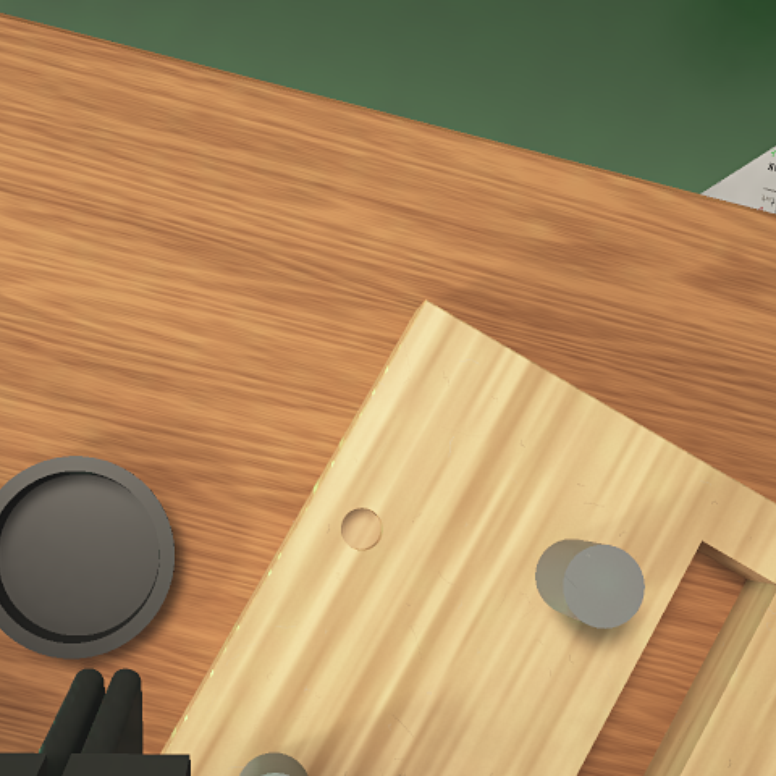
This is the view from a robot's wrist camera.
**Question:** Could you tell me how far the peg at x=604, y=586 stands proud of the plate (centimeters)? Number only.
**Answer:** 3

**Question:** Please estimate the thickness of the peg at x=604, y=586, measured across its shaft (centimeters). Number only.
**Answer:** 2

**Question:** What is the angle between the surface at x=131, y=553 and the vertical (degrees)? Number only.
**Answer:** 90

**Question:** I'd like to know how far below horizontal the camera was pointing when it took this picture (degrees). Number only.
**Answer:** 81

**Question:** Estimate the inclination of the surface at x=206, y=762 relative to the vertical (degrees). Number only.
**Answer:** 90

